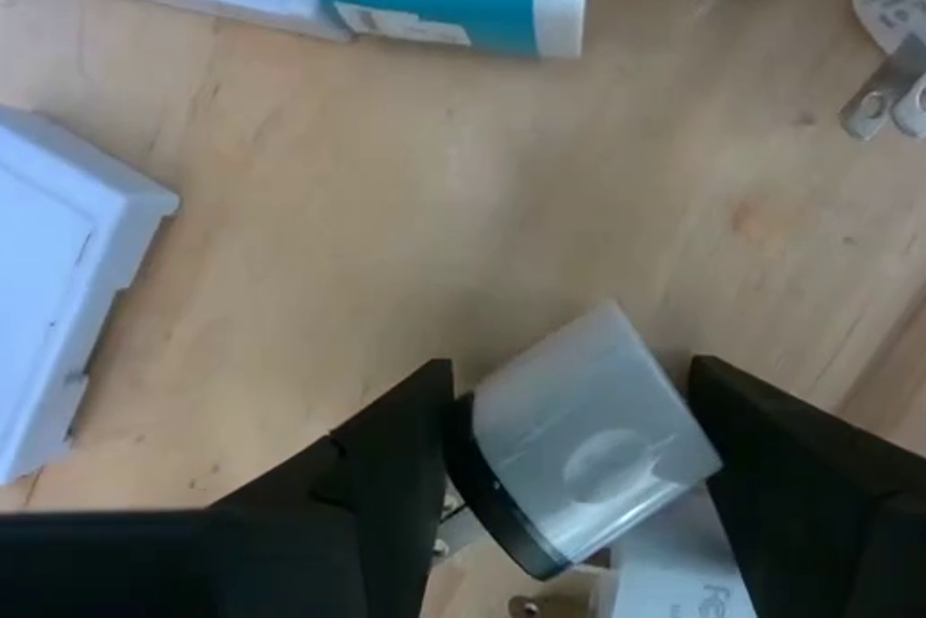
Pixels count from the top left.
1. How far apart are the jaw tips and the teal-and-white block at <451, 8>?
about 68 millimetres
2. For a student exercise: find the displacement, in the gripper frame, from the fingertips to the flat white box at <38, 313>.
104 millimetres to the left, 12 millimetres up and 6 millimetres forward
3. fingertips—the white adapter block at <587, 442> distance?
about 24 millimetres
